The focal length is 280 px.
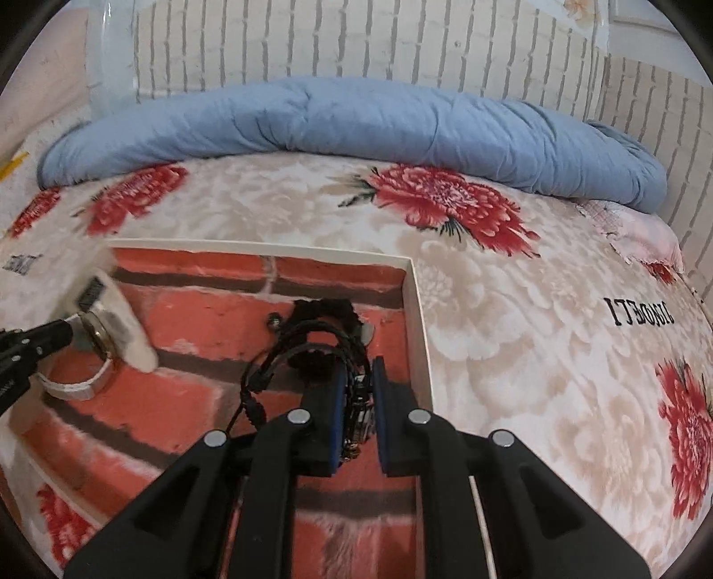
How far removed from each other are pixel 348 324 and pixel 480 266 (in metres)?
0.159

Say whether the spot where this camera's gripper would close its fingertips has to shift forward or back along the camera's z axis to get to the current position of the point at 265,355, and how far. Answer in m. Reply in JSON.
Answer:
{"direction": "forward", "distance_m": 0.053}

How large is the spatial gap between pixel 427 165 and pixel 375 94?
18.8 cm

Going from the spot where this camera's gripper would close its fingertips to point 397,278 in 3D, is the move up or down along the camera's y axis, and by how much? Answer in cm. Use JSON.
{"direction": "up", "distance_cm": 4.8}

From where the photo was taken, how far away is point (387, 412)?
0.265ft

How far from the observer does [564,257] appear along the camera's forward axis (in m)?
0.314

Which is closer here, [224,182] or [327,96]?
[224,182]

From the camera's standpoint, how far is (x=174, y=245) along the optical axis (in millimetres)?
216

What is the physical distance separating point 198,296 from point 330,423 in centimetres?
19.1

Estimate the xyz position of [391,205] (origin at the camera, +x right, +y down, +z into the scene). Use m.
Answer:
(0.045, -0.114, 0.347)

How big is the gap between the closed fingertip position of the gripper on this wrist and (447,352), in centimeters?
9.7

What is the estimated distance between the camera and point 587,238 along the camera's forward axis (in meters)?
0.382

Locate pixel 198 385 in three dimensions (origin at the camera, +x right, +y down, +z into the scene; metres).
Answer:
(-0.110, 0.064, 0.159)

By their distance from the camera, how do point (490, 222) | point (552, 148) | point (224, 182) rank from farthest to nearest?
1. point (552, 148)
2. point (224, 182)
3. point (490, 222)

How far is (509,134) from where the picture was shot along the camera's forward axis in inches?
16.77

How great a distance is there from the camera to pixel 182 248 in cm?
21.8

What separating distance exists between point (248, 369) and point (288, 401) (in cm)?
3.7

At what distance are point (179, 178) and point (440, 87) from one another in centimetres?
81.3

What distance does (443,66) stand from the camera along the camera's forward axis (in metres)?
0.630

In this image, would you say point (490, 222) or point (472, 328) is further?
point (490, 222)

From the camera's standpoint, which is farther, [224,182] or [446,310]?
[224,182]

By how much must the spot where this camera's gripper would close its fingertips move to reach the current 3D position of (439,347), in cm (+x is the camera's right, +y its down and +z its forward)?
(6.2, 0.6, 7.2)

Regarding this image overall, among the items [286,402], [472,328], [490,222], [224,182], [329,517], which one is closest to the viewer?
[329,517]

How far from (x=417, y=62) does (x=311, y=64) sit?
33.6 centimetres

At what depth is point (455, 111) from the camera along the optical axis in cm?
43.9

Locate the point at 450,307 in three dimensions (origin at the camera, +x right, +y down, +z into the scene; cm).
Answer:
(8.0, 1.3, 22.6)

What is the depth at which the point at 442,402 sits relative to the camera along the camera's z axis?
17.0cm
